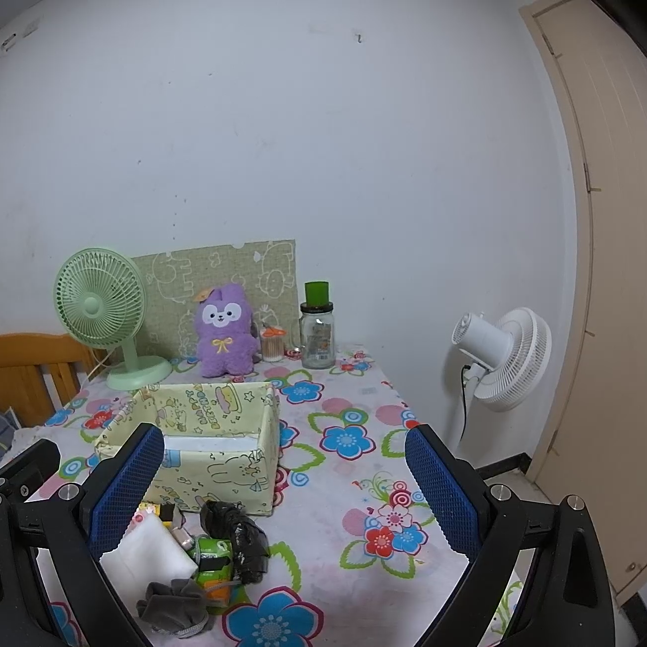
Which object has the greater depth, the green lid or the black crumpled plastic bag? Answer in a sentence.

Of the green lid and the black crumpled plastic bag, the one sitting further away is the green lid.

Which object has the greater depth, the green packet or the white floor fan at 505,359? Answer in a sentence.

Of the green packet and the white floor fan at 505,359, the one sitting further away is the white floor fan.

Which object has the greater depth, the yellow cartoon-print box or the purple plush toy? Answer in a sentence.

Of the yellow cartoon-print box and the purple plush toy, the one sitting further away is the purple plush toy.

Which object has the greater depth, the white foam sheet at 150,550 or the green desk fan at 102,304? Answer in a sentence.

Of the white foam sheet and the green desk fan at 102,304, the one sitting further away is the green desk fan.

